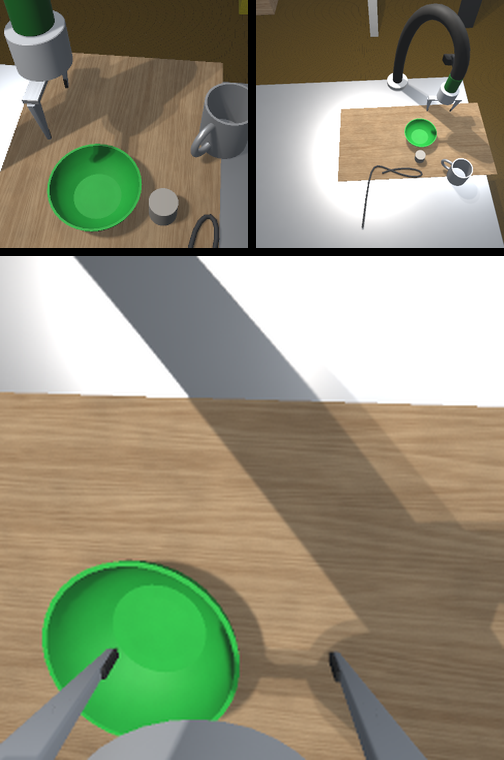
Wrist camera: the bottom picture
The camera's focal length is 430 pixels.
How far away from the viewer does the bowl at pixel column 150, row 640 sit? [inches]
Roughly 11.2 inches
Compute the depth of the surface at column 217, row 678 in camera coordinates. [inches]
Roughly 10.4 inches
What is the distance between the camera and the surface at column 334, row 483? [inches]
Roughly 9.9 inches
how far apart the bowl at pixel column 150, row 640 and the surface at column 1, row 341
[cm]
Roughly 20.4 centimeters
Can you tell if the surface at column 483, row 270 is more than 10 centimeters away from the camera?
Yes
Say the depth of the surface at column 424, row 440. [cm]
Roughly 23.9 centimeters
